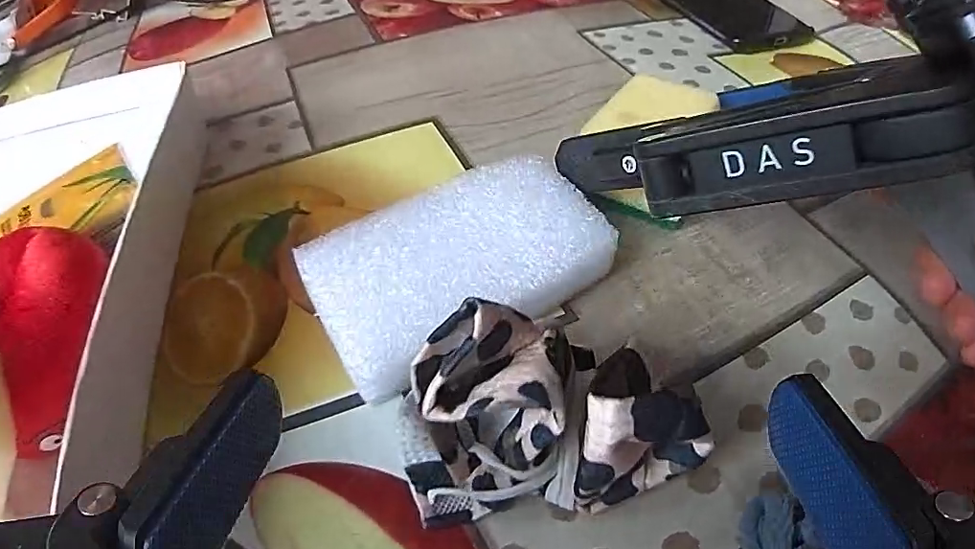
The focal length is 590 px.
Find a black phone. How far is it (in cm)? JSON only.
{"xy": [747, 22], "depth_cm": 33.4}
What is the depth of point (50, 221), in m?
0.154
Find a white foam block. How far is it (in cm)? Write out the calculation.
Pixel: (508, 234)
Edge pixels: (326, 331), (583, 197)
Size in pixels = √((583 − 326)² + (331 − 197)²) = 290 px
True size ≈ 8.7 cm
Distance from the camera = focal length × true size / size in pixels = 590 × 8.7 / 290 = 17.7 cm
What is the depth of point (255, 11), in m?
0.354
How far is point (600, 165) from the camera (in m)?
0.180
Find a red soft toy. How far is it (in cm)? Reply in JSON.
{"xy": [29, 289], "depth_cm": 11.2}
